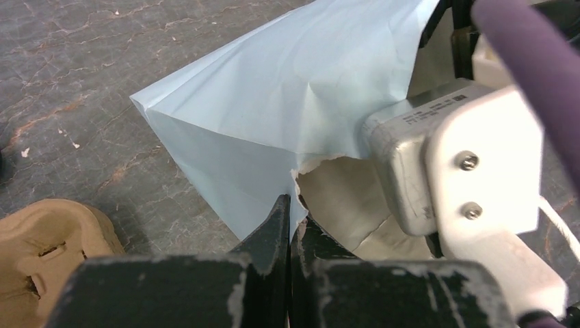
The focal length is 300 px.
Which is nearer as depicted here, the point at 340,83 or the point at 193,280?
the point at 193,280

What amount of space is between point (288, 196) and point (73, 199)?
28.7cm

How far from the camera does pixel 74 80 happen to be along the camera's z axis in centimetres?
34.6

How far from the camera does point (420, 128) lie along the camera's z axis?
8.8cm

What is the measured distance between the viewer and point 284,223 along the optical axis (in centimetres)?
10.5

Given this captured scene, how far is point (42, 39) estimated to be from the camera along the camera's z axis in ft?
1.157

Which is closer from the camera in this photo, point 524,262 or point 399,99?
point 524,262

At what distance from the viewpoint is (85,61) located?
14.00 inches

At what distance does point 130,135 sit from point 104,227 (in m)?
0.127

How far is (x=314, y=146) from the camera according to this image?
0.124m

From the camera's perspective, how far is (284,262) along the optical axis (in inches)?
2.81

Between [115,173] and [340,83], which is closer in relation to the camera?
[340,83]

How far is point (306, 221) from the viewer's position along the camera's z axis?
10.6 centimetres

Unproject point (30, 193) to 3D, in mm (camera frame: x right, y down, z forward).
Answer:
(-273, 29, 303)

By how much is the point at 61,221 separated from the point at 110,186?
0.075 m

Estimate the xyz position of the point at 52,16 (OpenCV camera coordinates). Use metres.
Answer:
(-0.300, -0.184, 0.364)

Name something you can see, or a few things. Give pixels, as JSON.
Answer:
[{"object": "blue paper bag", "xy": [274, 102]}]

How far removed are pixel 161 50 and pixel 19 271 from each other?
0.916 ft
